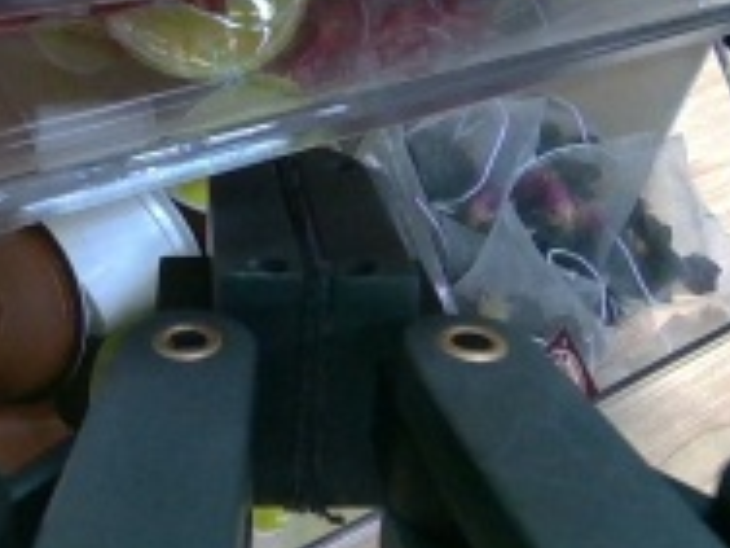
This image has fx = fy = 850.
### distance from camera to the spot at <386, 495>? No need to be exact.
9 cm

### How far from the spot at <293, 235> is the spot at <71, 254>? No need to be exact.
11 cm

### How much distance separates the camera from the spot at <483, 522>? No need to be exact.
6 cm

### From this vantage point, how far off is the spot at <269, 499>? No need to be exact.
9 cm

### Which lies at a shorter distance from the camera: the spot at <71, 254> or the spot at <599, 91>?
the spot at <71, 254>

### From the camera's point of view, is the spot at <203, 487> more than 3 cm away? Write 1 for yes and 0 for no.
1

